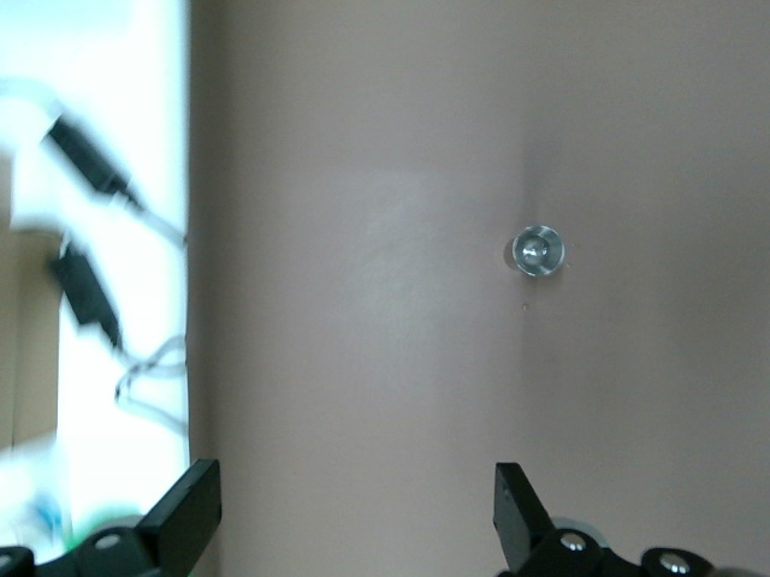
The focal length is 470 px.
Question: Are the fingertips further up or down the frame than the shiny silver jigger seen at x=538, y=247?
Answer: down

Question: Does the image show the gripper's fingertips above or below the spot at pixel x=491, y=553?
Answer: above

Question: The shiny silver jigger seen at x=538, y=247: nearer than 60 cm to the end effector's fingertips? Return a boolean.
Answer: true

